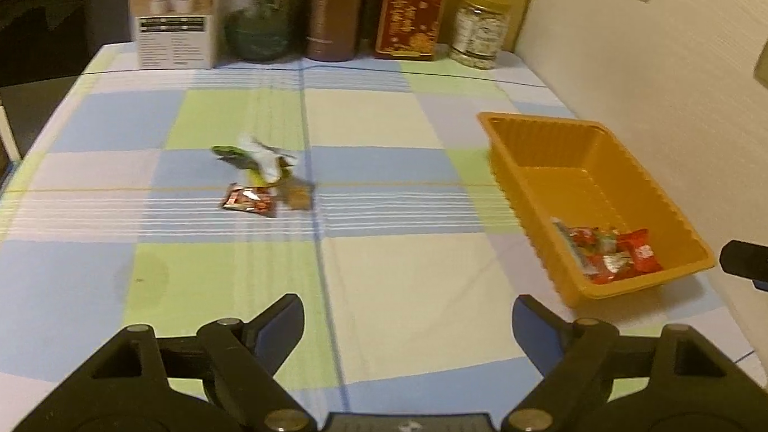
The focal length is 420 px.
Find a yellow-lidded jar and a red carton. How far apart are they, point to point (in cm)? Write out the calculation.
Yellow-lidded jar: at (481, 28), depth: about 70.1 cm
Red carton: at (412, 14), depth: about 65.9 cm
Offset in the image plane: about 12.5 cm
Depth offset = 70.1 - 65.9 = 4.2 cm
Distance = sqrt(offset in the image plane^2 + depth offset^2) = sqrt(12.5^2 + 4.2^2) = 13.2 cm
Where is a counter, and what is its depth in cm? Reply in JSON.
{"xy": [420, 293], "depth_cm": 36.2}
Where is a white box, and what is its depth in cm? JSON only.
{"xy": [177, 6], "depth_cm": 50.2}
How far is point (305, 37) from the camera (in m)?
0.650
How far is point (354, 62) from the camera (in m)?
0.681
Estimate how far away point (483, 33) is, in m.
0.707
